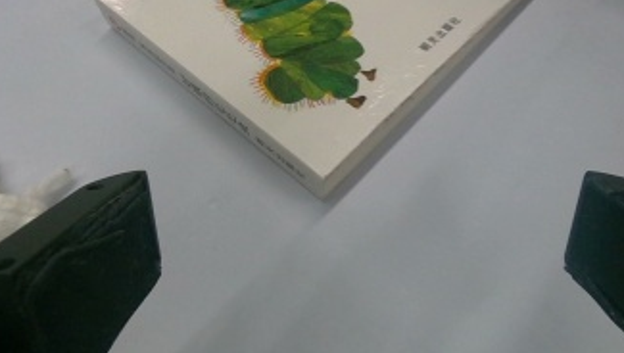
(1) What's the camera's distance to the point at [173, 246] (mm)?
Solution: 146 mm
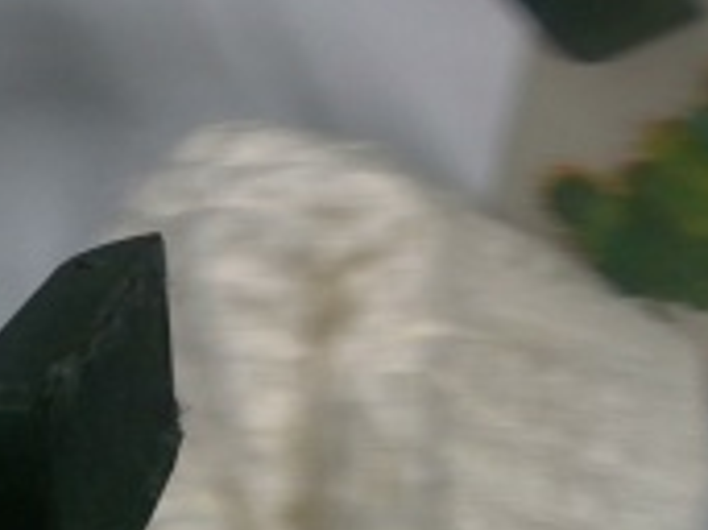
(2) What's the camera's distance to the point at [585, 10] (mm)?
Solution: 139 mm
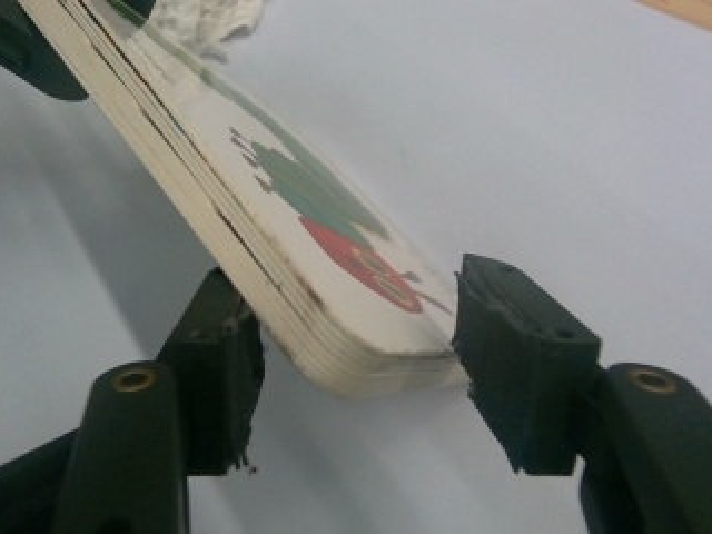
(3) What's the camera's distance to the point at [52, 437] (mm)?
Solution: 167 mm
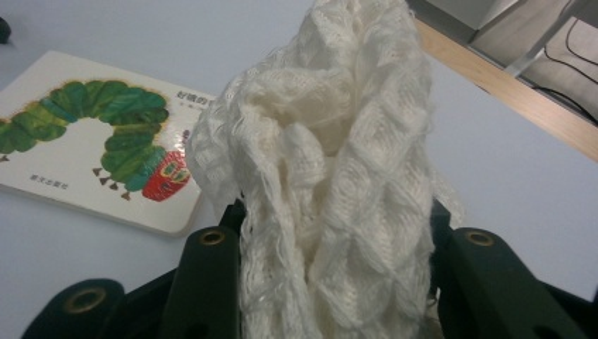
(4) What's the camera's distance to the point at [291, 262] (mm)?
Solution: 70 mm
